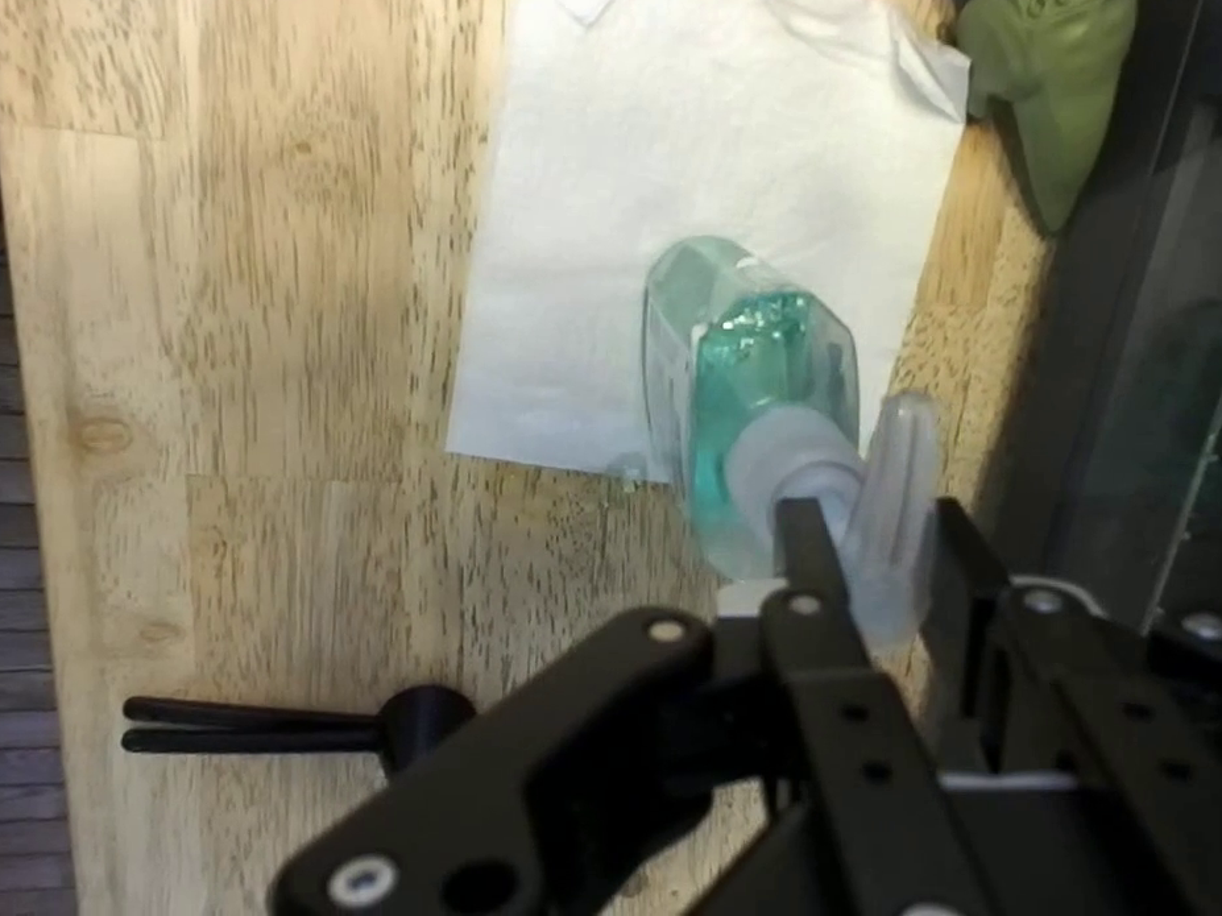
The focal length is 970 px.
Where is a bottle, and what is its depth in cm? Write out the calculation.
Position in the image: (753, 413)
Edge pixels: (697, 542), (856, 367)
Span in the image = √((856 − 697)² + (542 − 367)²) = 236 px
True span ≈ 5.2 cm
Depth = focal length × true span / span in the image = 970 × 5.2 / 236 = 21.4 cm
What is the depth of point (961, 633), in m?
0.141
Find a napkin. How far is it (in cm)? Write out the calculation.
Position in the image: (729, 103)
Edge pixels: (488, 190), (925, 256)
Span in the image = √((925 − 488)² + (256 − 190)²) = 442 px
True span ≈ 14.2 cm
Depth = focal length × true span / span in the image = 970 × 14.2 / 442 = 31.2 cm
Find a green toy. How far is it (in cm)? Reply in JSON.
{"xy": [1046, 21], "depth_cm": 25.4}
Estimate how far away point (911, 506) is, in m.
0.161
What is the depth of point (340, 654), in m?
0.329
